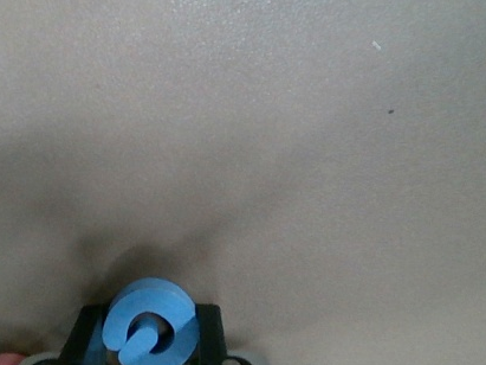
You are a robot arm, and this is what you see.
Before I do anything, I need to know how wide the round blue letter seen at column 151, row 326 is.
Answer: 32 mm.
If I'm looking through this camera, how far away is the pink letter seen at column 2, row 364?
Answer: 155 mm.
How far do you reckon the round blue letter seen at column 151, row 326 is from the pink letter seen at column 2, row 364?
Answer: 54 mm.
